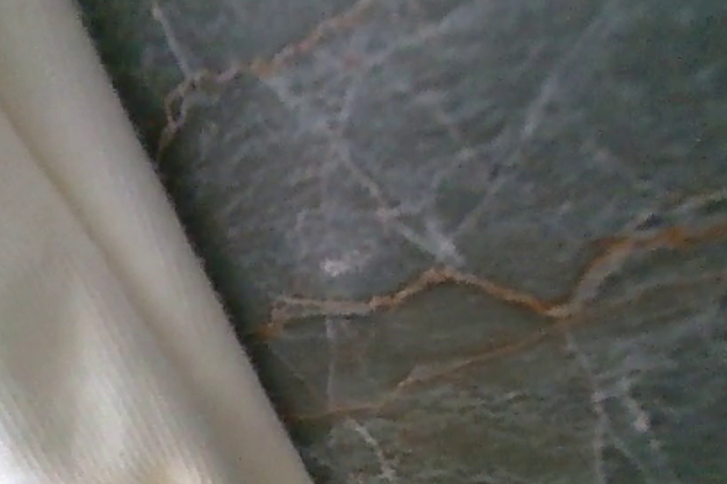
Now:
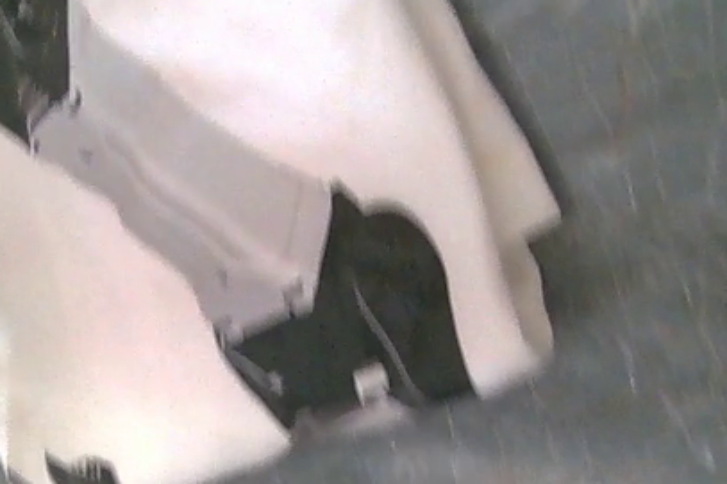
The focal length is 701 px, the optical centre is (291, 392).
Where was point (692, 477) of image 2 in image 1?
[417, 308]
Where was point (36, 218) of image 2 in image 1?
out of view
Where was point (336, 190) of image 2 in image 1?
out of view
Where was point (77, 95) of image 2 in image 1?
out of view
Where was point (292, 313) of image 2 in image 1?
out of view
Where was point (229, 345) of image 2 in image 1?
out of view
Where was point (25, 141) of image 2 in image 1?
out of view
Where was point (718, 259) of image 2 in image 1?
out of view
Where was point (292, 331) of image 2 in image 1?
out of view
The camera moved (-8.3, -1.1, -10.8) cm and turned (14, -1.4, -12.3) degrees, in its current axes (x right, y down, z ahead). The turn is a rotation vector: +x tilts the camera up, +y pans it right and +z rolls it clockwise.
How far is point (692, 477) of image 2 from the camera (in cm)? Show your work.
Match in image 1: (417, 308)
Lens distortion: small
With the camera's turn undone = (417, 308) rotated by (-14, 1.4, 12.3) degrees = (432, 510)
Parallax in x = 432 − 692 = -260 px
Pixels from centre = 432 − 291 = 141 px
Depth = (focal length × move right − pixels from centre × move ahead) ÷ parallax = (701 × (-8.3) − 141 × (-10.8)) ÷ (-260) = (-5818.3 − (-1522.8)) ÷ (-260) = -4295.5 ÷ (-260) = 16.5 cm
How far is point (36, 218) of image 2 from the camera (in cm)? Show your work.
Match in image 1: out of view, so can't triangulate
Depth by eye ≈ 21.8 cm
